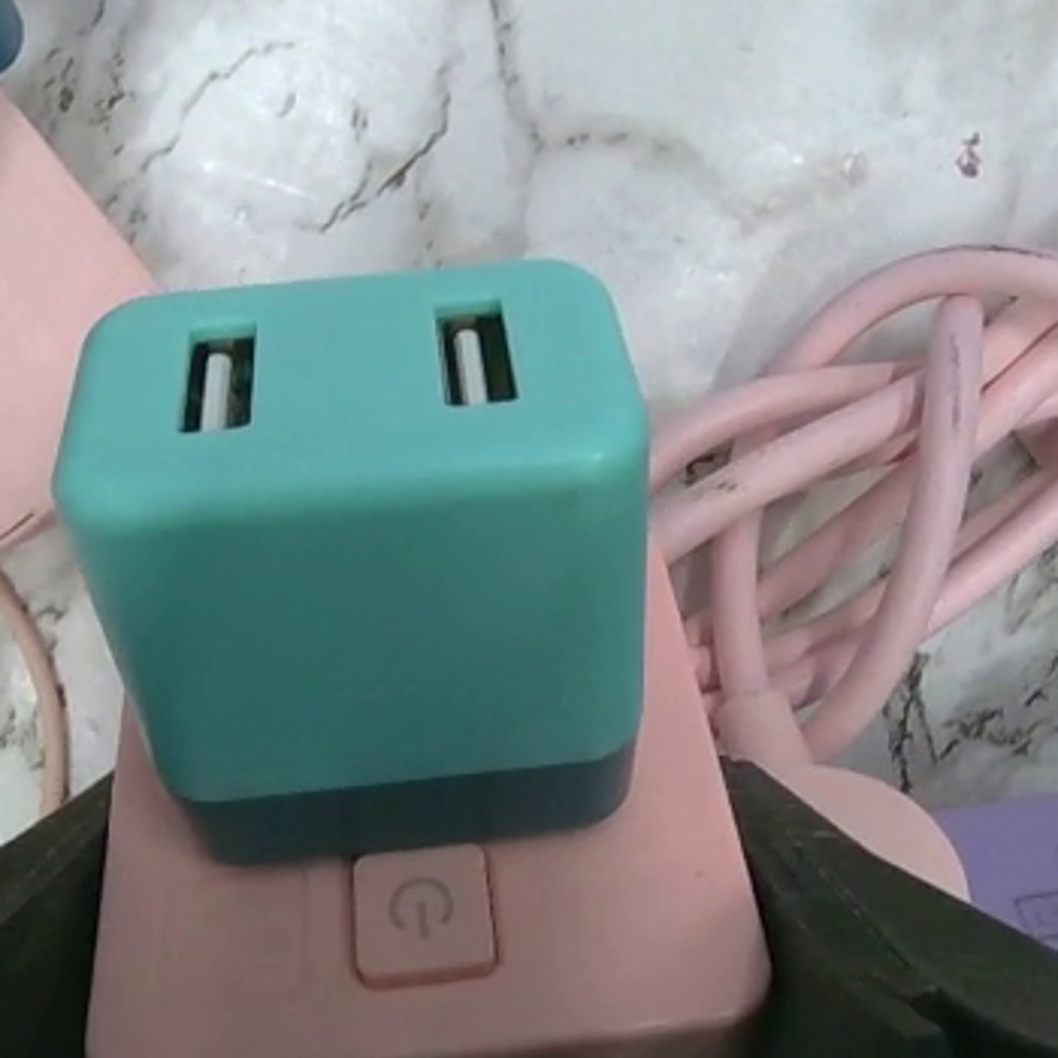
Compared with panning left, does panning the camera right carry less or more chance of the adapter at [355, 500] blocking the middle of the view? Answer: less
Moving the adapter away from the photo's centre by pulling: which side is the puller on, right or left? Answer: left
